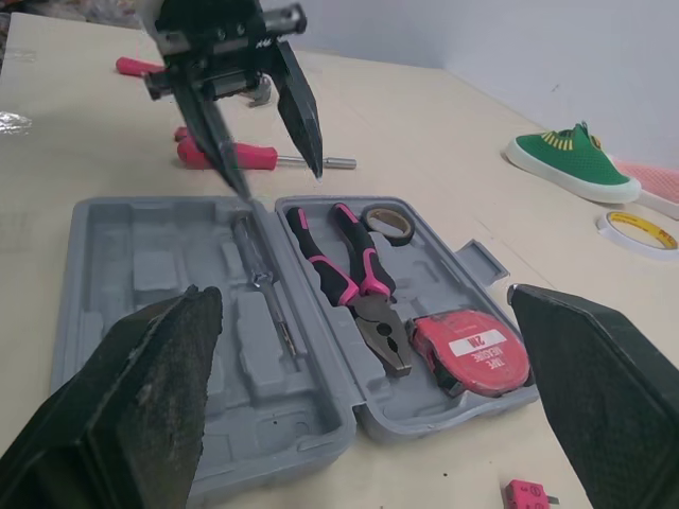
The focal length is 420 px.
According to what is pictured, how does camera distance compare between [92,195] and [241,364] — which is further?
[92,195]

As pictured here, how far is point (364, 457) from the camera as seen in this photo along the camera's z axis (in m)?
0.19

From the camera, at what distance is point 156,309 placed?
76mm

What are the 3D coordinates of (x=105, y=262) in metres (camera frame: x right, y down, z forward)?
(-0.136, 0.003, 0.240)

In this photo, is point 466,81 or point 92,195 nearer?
point 92,195

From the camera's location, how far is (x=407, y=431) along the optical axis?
0.19m

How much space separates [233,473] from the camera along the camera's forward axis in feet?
0.53

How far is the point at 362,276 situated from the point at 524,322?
17.3 cm

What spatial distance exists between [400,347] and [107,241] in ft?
0.61

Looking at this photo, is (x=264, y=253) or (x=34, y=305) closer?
(x=34, y=305)

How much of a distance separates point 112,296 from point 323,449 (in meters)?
0.14

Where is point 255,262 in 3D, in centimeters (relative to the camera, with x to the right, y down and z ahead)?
(-5.4, 0.3, 26.4)

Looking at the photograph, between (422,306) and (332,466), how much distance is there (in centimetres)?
11.9

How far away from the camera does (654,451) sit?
5.6 centimetres

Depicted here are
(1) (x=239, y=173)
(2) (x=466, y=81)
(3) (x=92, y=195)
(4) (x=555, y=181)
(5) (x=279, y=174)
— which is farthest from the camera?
(2) (x=466, y=81)

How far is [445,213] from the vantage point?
0.40 meters

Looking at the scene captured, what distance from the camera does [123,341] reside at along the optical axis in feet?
0.21

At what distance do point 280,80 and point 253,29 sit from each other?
0.03 meters

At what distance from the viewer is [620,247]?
450mm

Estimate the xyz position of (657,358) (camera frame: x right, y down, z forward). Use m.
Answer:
(0.048, 0.015, 0.061)

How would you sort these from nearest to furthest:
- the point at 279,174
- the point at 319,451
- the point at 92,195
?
the point at 319,451 → the point at 92,195 → the point at 279,174

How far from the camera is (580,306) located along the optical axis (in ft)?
0.24

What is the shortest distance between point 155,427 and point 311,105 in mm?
208
